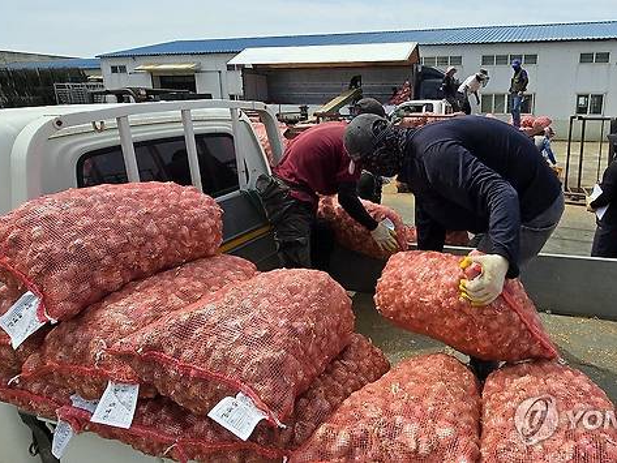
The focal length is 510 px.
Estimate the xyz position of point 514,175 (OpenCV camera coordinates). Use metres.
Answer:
(1.00, -0.27, 2.40)

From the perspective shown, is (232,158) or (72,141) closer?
(72,141)

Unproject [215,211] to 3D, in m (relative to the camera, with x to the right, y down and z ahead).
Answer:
(-0.41, -0.09, 2.30)

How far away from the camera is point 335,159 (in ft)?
11.5

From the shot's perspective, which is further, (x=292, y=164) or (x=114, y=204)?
(x=292, y=164)

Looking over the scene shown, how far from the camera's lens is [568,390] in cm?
156

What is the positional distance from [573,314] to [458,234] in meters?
1.04

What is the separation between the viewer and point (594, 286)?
3105 millimetres

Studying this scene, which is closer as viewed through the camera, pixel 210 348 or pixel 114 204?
pixel 210 348

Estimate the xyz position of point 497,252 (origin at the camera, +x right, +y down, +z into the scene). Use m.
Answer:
(0.70, 0.08, 1.83)

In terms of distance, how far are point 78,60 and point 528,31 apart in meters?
34.1

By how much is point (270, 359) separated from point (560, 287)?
2.44 metres

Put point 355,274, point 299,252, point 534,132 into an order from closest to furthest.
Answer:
point 299,252, point 355,274, point 534,132

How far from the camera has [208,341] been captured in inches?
61.7

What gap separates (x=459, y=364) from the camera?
189 centimetres

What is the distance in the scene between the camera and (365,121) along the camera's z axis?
95.5 inches

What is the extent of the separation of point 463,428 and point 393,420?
0.21 m

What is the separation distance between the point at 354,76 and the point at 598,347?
1983cm

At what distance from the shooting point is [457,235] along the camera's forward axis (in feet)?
12.8

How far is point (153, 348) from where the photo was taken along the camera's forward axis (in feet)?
5.18

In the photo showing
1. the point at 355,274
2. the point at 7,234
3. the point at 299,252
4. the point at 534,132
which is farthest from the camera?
the point at 534,132

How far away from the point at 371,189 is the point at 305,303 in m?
2.84

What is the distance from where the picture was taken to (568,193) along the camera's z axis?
343 inches
